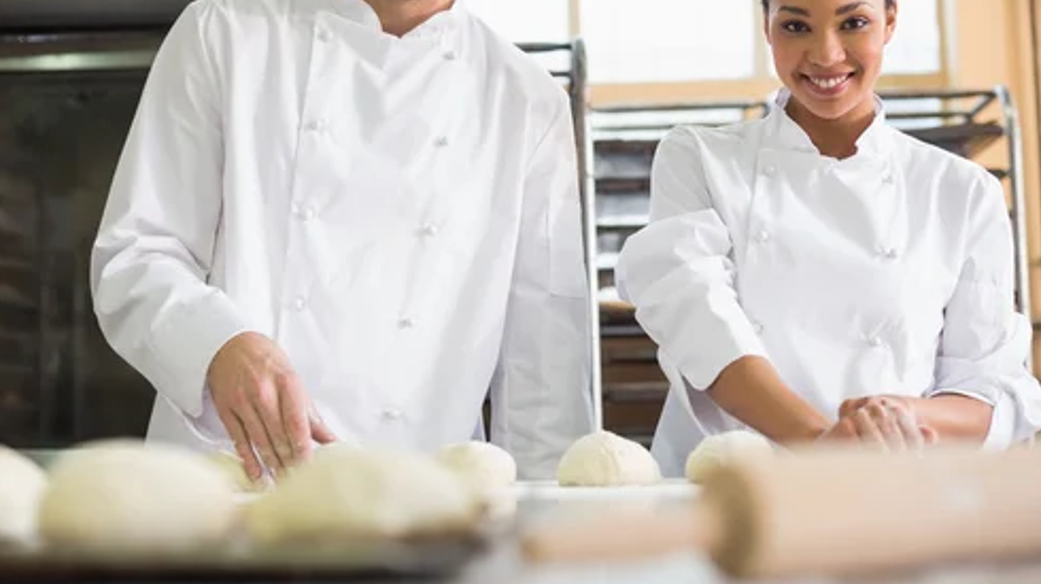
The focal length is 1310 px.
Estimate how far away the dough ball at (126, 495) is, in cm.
57.4
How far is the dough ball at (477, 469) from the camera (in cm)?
120.2
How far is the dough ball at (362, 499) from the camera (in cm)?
56.6
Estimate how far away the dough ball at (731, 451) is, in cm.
125.4
